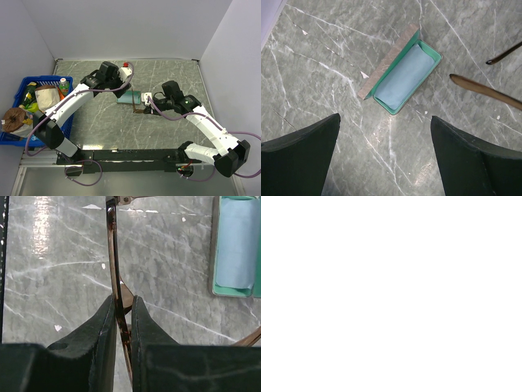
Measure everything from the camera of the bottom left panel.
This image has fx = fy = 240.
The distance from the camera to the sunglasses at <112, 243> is 13.6 cm.
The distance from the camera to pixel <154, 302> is 36.0 cm.
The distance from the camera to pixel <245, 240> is 36.6 cm.
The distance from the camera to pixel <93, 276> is 34.6 cm.
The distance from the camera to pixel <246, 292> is 36.9 cm.
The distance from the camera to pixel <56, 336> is 34.1 cm.
